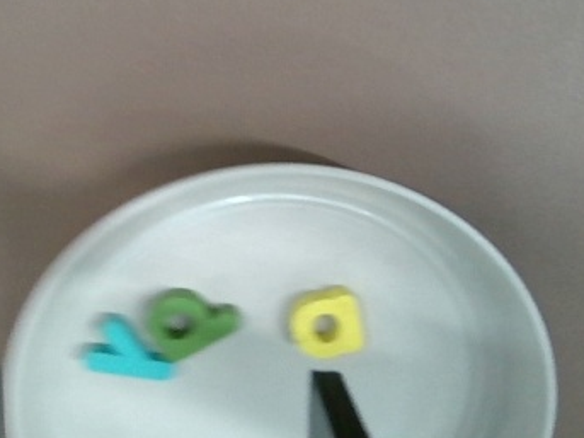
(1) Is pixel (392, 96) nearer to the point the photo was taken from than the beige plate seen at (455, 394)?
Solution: Yes
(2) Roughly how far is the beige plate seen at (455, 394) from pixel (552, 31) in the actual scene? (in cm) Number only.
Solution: 13.8
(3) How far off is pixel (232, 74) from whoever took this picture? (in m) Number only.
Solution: 0.224
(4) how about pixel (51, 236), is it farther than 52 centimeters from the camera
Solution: No
